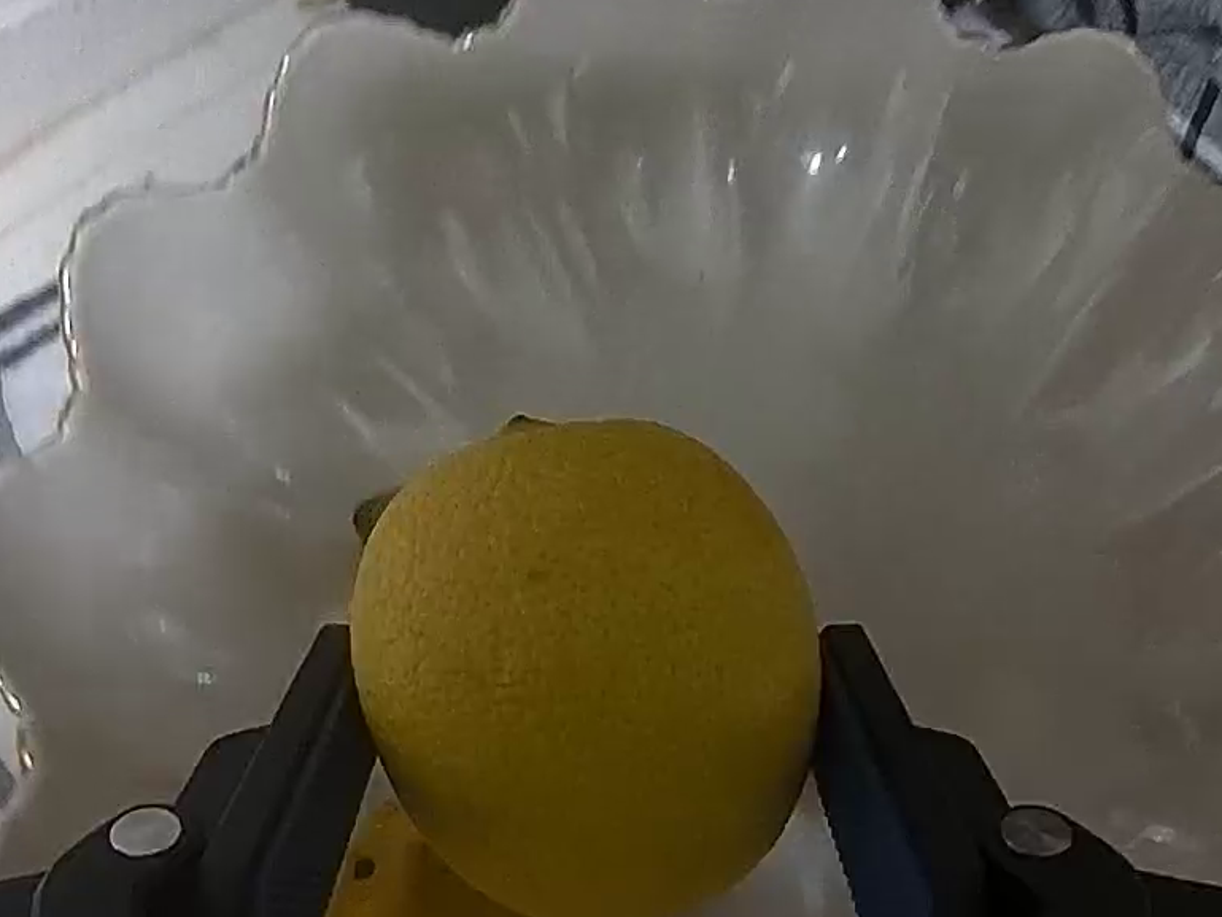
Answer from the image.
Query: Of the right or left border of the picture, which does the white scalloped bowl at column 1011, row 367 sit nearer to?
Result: Right.
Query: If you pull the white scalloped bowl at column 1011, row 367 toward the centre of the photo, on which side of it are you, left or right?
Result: Left.
